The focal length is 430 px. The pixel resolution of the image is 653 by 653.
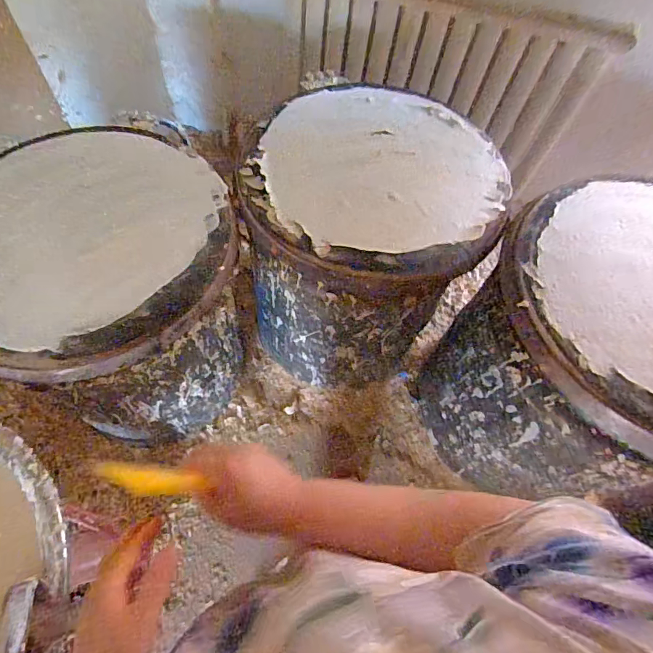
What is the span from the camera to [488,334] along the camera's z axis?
953 millimetres

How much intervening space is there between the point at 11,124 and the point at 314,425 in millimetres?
1230

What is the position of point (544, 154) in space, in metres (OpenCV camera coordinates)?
(0.693, -0.554, 1.440)

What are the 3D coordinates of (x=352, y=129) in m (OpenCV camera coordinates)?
(0.057, -0.450, 0.986)

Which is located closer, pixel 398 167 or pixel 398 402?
pixel 398 167

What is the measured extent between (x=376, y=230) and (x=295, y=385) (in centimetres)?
67.2

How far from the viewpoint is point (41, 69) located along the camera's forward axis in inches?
45.12

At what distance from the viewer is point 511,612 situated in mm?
226

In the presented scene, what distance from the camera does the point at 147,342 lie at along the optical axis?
76.6 centimetres

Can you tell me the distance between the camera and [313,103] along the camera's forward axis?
1.020m

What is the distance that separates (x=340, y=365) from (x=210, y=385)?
1.180ft

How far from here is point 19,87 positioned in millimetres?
1086

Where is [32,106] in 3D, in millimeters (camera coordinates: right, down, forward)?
(-835, -623, 1143)

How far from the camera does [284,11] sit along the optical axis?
1.340 metres

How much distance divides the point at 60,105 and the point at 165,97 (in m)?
0.644

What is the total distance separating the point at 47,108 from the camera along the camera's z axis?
1187 mm

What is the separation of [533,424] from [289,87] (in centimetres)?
129.2

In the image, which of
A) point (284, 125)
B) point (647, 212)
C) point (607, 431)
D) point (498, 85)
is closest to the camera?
point (607, 431)

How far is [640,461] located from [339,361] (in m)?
0.659

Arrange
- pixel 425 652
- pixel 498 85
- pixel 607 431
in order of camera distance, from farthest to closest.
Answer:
pixel 498 85
pixel 607 431
pixel 425 652

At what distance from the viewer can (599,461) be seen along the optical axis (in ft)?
2.903

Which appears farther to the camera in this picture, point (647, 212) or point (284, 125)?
point (284, 125)

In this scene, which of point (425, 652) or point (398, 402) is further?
point (398, 402)
